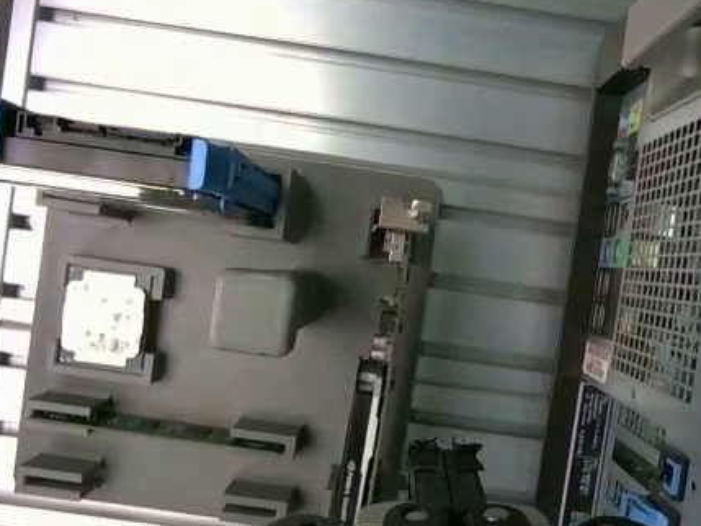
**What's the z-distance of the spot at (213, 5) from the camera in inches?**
Around 14.9 inches

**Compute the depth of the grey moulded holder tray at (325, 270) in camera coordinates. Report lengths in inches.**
Around 14.5 inches

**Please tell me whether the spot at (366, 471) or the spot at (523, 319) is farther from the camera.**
The spot at (523, 319)

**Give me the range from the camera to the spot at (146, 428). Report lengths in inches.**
Around 14.0 inches

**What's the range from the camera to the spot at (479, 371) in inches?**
Around 14.5 inches

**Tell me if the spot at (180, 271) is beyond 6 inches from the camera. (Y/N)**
Y

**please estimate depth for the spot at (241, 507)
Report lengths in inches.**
Around 13.9 inches

